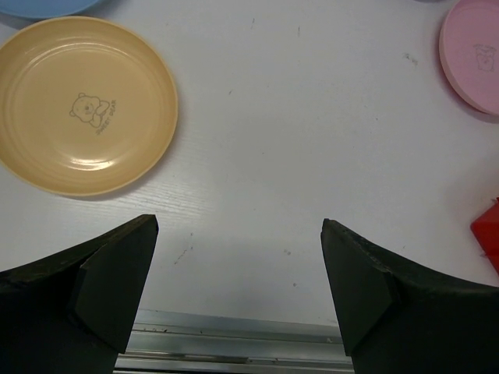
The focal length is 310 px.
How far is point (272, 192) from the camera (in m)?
0.38
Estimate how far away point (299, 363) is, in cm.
36.9
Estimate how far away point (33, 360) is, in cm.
7.1
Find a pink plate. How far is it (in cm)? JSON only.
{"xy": [470, 29], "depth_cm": 47.0}
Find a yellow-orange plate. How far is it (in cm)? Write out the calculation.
Position in the image: (89, 101)
Edges: (88, 18), (88, 195)
Size in pixels = 195 - 18 = 177 px
True size ~ 19.7 cm
Distance from the camera = focal length * true size / size in pixels = 310 * 19.7 / 177 = 34.5 cm
